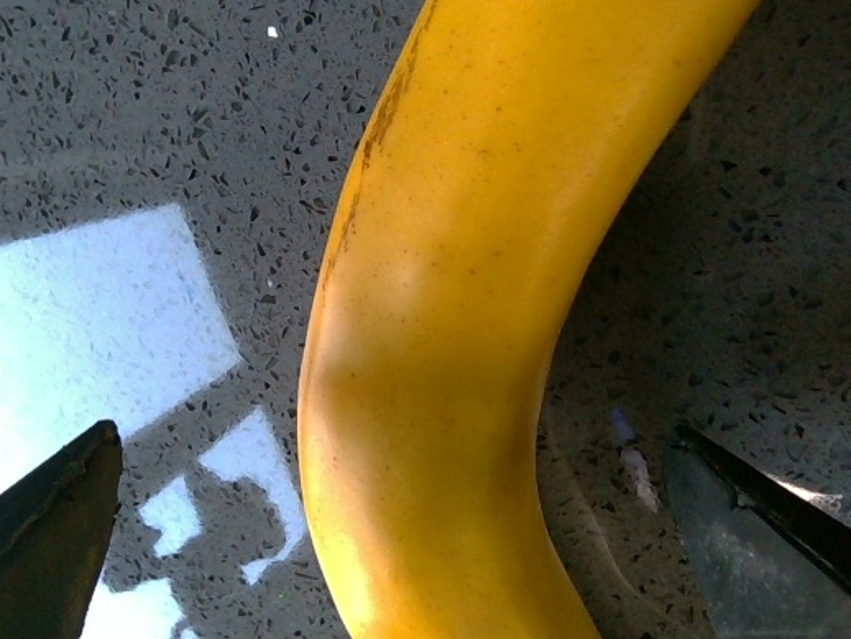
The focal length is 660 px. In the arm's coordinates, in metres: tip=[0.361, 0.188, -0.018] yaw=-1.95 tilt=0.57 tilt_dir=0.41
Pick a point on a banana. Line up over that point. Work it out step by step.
Banana: at (577, 17)
Where the gripper would land: (389, 443)
Error right in the image ≈ 0.024 m
Error up in the image ≈ 0.058 m
Image right, in the arm's axes = (cos(yaw), sin(yaw)) = (cos(-1.95), sin(-1.95)) = (-0.370, -0.929)
Image up, in the arm's axes = (-sin(yaw), cos(yaw)) = (0.929, -0.370)
Move = error right × image right + error up × image up = 0.024 × (-0.370, -0.929) + 0.058 × (0.929, -0.370) = (0.045, -0.044) m
New position = tip + move = (0.361, 0.188) + (0.045, -0.044) = (0.406, 0.144) m
Distance to move = √(0.045² + (-0.044)²) = 0.063 m
Lined up to begin with (within 0.02 m)? 0.063 ≥ 0.02, so no
